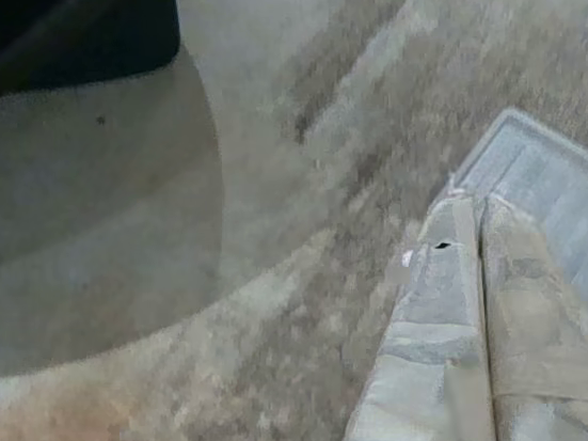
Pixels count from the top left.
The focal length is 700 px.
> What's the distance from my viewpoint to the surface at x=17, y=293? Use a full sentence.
From the look of it, the surface at x=17, y=293 is 76.2 centimeters from the camera.
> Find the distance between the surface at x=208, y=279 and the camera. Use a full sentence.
The distance between the camera and the surface at x=208, y=279 comes out to 74.8 centimeters.
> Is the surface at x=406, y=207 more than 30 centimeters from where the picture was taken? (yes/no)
yes
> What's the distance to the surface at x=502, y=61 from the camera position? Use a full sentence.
The surface at x=502, y=61 appears at a camera distance of 84.0 centimeters.
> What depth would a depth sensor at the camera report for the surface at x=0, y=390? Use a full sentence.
From the look of it, the surface at x=0, y=390 is 71.9 centimeters from the camera.
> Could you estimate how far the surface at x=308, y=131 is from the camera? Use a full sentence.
Measured from the camera, the surface at x=308, y=131 is 81.7 centimeters away.
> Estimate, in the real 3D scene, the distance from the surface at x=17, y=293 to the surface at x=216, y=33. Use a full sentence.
Between the surface at x=17, y=293 and the surface at x=216, y=33, the distance is 38.2 centimeters.
